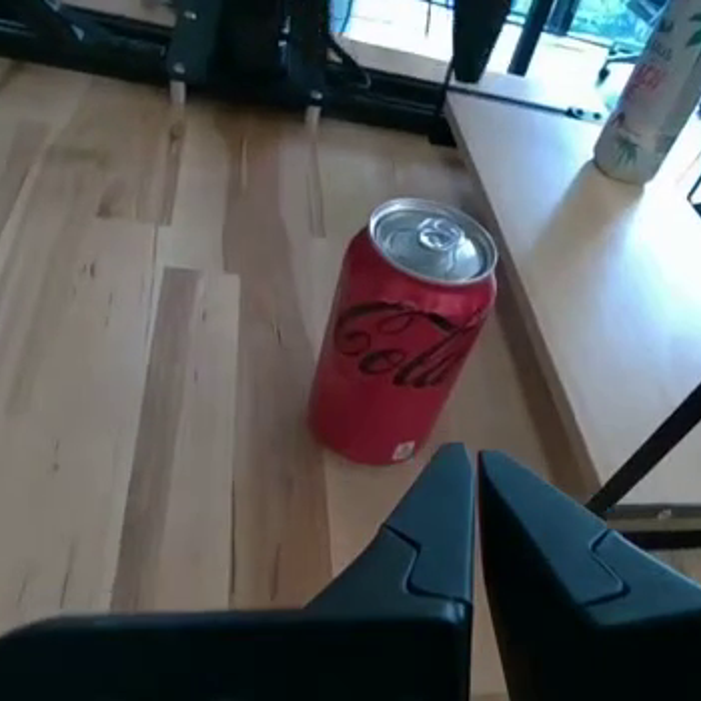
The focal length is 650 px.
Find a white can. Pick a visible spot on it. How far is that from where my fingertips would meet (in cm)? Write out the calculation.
Where the fingertips would meet: pixel (491, 474), depth ≈ 10.9 cm
White can: pixel (675, 49), depth ≈ 45.7 cm
Forward = object depth - fingertip depth = 45.7 - 10.9 = 34.8 cm
Right of the fingertips ≈ 16.4 cm
Down from the fingertips ≈ -24.1 cm
Straight-line distance = sqrt(forward^2 + right^2 + down^2) = sqrt(34.8^2 + 16.4^2 + (-24.1)^2) = 45.4 cm
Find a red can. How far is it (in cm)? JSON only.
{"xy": [417, 277], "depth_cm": 24.8}
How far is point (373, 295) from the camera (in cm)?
25.5
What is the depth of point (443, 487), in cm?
8.5
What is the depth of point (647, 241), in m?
0.477
